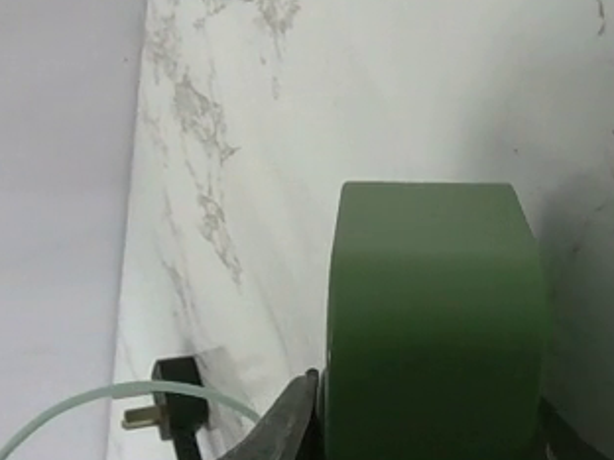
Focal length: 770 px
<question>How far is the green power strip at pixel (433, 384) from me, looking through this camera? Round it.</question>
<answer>approx. 10 centimetres</answer>
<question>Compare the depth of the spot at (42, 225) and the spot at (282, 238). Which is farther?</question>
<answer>the spot at (42, 225)</answer>
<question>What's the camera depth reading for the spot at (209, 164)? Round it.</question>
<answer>approx. 31 centimetres</answer>
